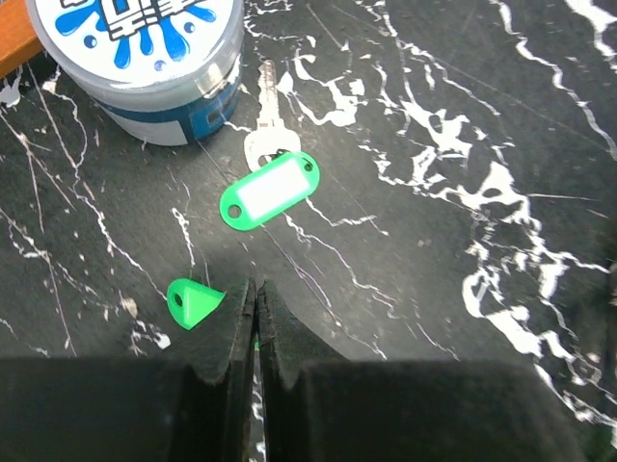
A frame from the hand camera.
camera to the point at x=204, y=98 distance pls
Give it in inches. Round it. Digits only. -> 6
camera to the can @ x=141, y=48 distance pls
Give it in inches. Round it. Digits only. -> 5
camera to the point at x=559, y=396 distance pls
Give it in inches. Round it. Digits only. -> 8
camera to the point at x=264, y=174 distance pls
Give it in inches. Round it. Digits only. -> 7
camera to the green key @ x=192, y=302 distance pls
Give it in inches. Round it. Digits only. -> 7
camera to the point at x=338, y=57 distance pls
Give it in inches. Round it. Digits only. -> 8
